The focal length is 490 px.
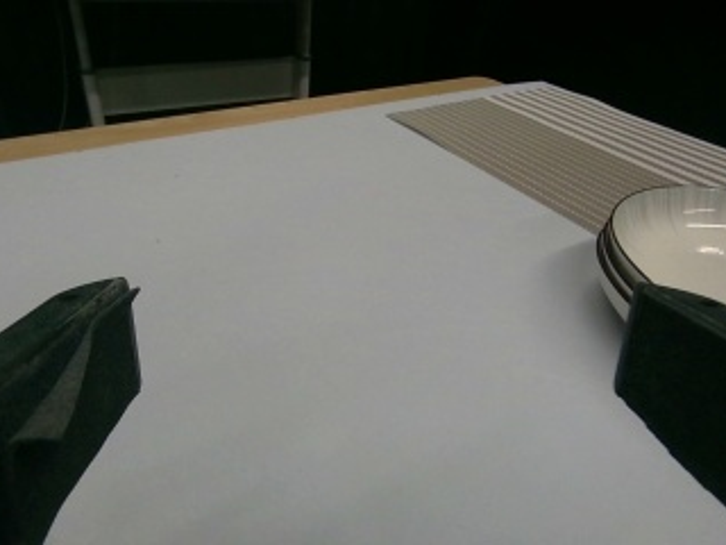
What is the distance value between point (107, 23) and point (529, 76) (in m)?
1.21

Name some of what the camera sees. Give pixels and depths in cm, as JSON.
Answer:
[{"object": "plate", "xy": [720, 244], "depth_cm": 34.1}]

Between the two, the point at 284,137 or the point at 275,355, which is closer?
the point at 275,355

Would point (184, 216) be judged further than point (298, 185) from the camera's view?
No

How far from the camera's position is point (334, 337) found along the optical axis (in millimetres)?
256

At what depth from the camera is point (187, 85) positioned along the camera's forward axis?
1.64m

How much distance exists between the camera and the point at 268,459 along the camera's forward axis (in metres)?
0.20

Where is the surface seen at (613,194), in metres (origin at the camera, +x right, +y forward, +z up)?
(0.212, 0.432, 0.066)

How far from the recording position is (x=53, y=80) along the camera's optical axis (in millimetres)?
1420

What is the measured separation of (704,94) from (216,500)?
96.7 centimetres

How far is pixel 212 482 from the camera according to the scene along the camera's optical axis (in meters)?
0.18

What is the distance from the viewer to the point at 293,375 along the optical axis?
0.761ft

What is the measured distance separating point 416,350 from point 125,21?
1.61 m

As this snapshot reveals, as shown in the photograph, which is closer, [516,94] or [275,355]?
[275,355]

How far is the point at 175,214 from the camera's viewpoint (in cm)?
33.1

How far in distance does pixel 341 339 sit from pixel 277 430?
0.06 metres

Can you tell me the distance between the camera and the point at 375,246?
32.8 centimetres

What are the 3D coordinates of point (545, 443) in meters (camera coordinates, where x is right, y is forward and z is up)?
(0.079, 0.220, -0.075)
